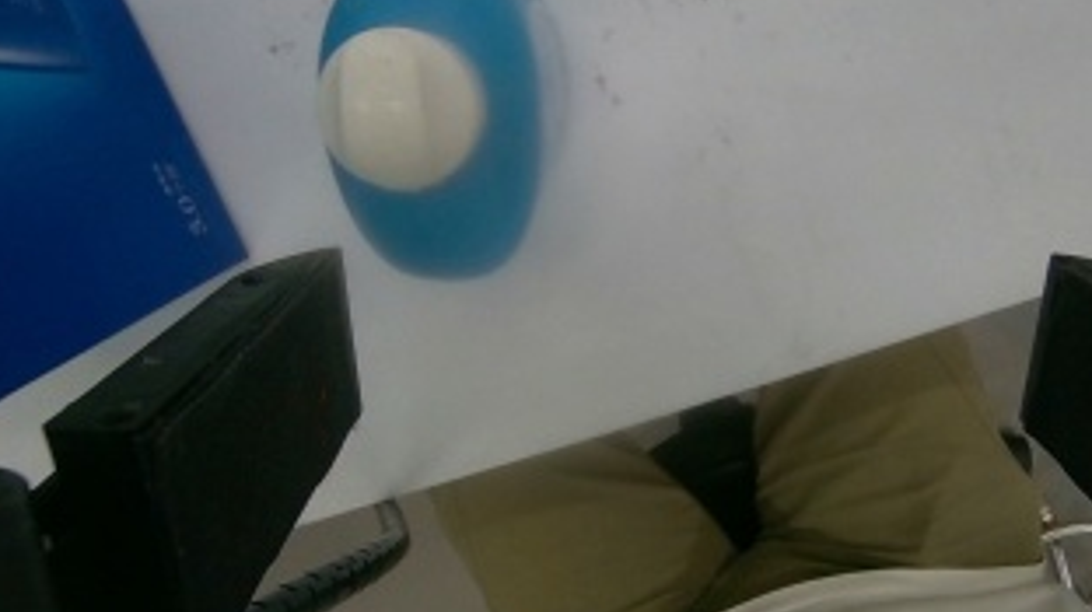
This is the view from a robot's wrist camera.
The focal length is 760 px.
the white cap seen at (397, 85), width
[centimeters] Something like 3.3 centimeters.
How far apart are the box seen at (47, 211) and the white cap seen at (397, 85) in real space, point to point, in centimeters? roughly 18.3 centimeters
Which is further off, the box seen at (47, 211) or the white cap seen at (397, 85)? It's the box.
